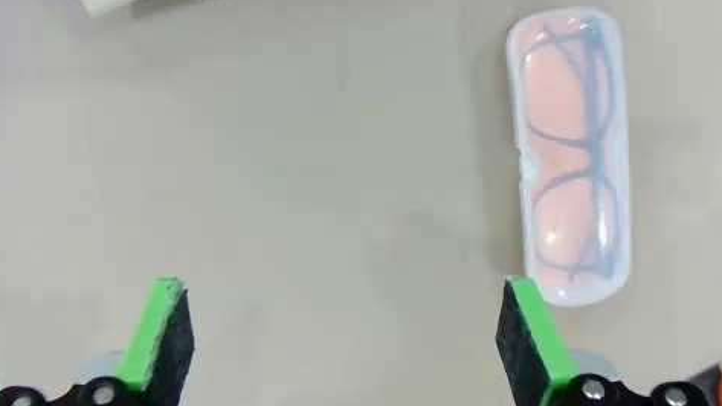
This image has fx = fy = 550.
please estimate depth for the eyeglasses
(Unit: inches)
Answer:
11.6 in
